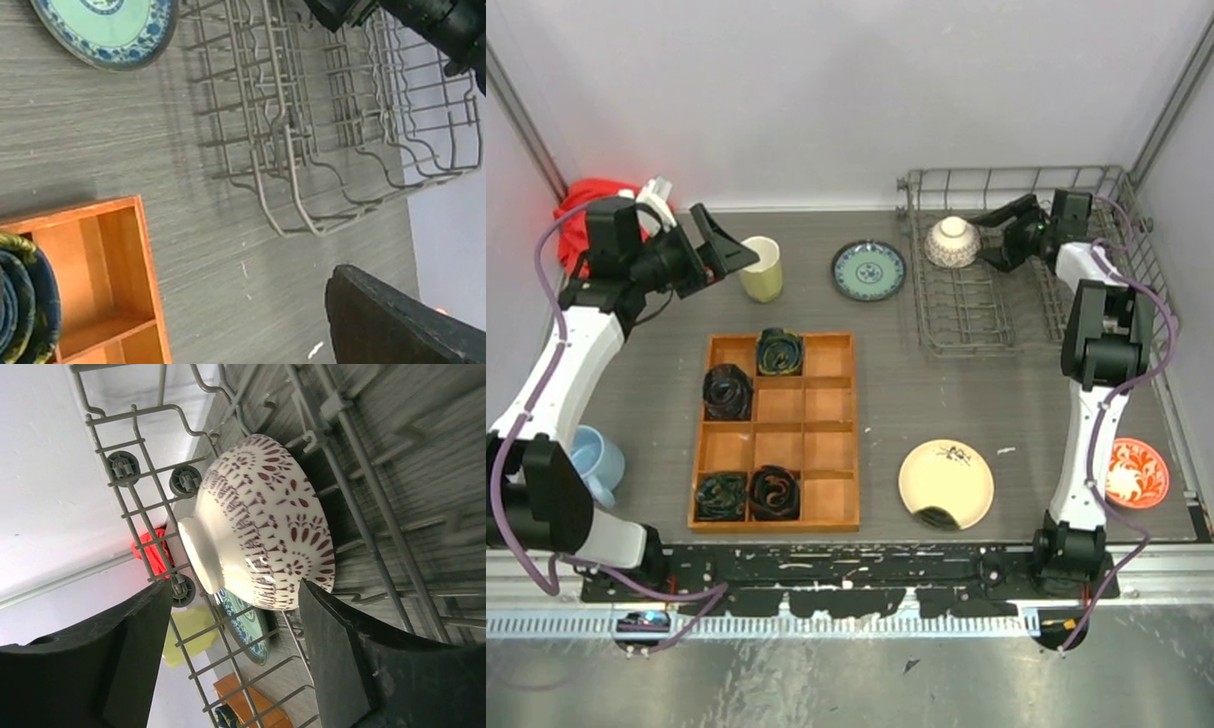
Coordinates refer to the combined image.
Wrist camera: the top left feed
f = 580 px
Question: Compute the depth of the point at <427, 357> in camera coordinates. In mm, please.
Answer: around 96 millimetres

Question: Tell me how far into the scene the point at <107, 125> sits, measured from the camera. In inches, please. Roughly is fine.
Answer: around 17 inches

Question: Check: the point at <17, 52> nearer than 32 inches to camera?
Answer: yes

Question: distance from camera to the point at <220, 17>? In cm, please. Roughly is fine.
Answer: around 56 centimetres

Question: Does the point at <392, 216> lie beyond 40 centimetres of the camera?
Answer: yes

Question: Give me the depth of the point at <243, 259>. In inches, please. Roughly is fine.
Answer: around 22 inches

